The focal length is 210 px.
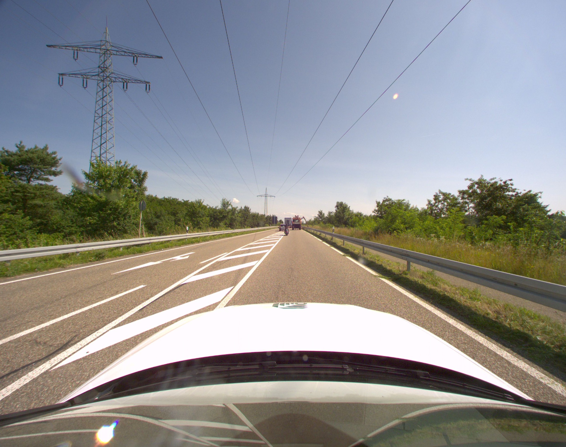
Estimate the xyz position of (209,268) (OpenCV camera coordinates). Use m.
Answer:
(-2.71, 1.59, 7.38)

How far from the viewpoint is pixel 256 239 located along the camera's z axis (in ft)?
68.4

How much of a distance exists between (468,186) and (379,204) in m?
14.3

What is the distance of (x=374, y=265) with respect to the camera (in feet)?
24.1

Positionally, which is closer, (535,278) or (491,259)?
(535,278)

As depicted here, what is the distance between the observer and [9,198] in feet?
35.4

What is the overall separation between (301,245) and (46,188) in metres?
33.9

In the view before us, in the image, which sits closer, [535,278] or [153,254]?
[535,278]

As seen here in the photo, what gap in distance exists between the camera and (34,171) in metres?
26.9

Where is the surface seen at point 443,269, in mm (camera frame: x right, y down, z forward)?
(3364, 1002, 4558)

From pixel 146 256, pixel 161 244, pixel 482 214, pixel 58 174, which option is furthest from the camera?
pixel 58 174

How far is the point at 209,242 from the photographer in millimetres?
17856

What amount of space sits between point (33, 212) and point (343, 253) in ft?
123

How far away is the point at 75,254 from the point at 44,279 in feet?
9.39

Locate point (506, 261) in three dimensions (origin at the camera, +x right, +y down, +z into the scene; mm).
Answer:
(7107, 1247, 6843)

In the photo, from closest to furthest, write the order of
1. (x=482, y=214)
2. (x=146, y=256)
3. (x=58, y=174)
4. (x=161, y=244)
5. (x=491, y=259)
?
1. (x=491, y=259)
2. (x=146, y=256)
3. (x=161, y=244)
4. (x=482, y=214)
5. (x=58, y=174)

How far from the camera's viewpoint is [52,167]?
93.1 feet

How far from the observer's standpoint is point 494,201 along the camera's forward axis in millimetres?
15657

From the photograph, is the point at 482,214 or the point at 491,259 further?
the point at 482,214

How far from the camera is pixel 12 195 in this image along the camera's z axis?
10678 mm

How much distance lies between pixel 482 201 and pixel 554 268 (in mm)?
13012

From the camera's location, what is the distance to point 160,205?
7170cm

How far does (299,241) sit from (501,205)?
15.7 meters
